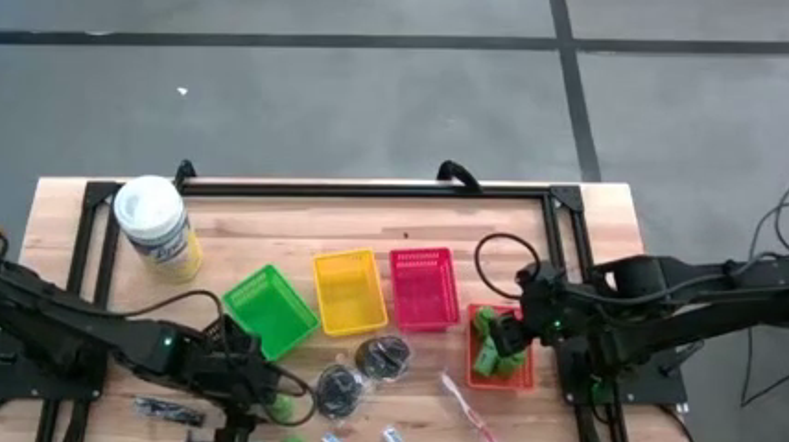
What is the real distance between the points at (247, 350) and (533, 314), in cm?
41.5
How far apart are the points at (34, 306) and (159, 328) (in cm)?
14.8
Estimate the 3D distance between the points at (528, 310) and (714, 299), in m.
0.214
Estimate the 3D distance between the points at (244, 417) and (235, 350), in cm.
10.6
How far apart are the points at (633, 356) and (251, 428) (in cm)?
58.3
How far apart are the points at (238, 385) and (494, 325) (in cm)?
35.3
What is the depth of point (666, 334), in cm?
86.1
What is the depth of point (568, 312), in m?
0.703
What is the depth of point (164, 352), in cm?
74.3
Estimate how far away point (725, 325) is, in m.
0.807
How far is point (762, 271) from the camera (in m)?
0.693
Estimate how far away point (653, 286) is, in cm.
67.8
